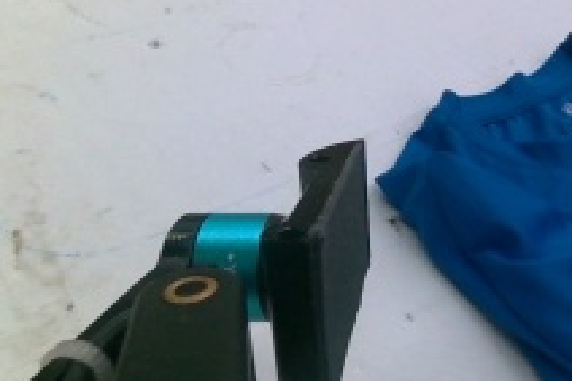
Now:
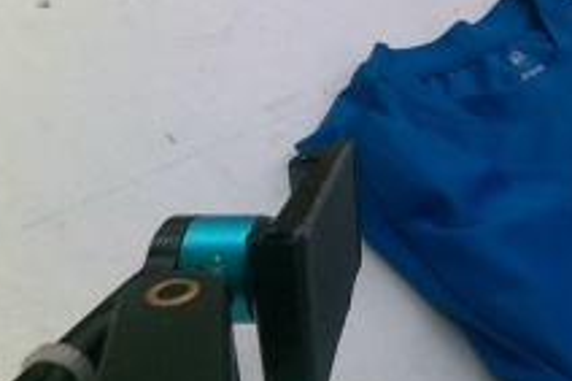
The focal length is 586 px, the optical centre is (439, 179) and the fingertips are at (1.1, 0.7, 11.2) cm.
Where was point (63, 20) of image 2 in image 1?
[171, 58]
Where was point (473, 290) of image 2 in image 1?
[537, 316]
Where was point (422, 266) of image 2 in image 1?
[490, 293]
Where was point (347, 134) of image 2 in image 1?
[426, 172]
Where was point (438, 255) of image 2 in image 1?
[506, 284]
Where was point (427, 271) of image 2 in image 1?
[495, 298]
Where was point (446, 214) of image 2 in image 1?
[513, 247]
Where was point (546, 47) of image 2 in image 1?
out of view
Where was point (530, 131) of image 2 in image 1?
out of view
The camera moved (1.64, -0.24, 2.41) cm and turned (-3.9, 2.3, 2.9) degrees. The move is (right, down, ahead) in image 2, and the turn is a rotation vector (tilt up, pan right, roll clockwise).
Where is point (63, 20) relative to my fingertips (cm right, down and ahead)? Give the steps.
In image 1: (171, 58)
Lens distortion: small
Without the rotation = (171, 58) rotated by (3.9, -2.3, -2.9) degrees = (130, 28)
Parallax in x = 130 − 63 = 67 px
Pixels from centre = 130 − 439 = -309 px
Depth = (focal length × move right − pixels from centre × move ahead) / parallax = (586 × 1.64 − (-309) × 2.41) / 67 = (961.04 − (-744.69)) / 67 = 1705.73 / 67 = 25.5 cm
Right of the camera ≈ -16.6 cm
Down from the camera ≈ -7.0 cm
Offset = (right, down, depth) − fingertips = (-16.6, -7.0, 25.5) − (1.1, 0.7, 11.2) = (-17.7, -7.7, 14.3) cm
Between the fingers? no
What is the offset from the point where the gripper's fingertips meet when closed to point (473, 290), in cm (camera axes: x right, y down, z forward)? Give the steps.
In image 1: (537, 316)
Lens distortion: small
Without the rotation = (537, 316) rotated by (3.9, -2.3, -2.9) degrees = (518, 269)
Parallax in x = 518 − 473 = 45 px
Pixels from centre = 518 − 439 = 79 px
Depth = (focal length × move right − pixels from centre × move ahead) / parallax = (586 × 1.64 − 79 × 2.41) / 45 = (961.04 − 190.39) / 45 = 770.65 / 45 = 17.1 cm
Right of the camera = (x − centre x) × depth / focal length = (473 − 439) × 17.1 / 586 = 1.0 cm
Down from the camera = (y − centre y) × depth / focal length = (290 − 179) × 17.1 / 586 = 3.2 cm
Offset = (right, down, depth) − fingertips = (1.0, 3.2, 17.1) − (1.1, 0.7, 11.2) = (-0.1, 2.5, 5.9) cm
Between the fingers? no
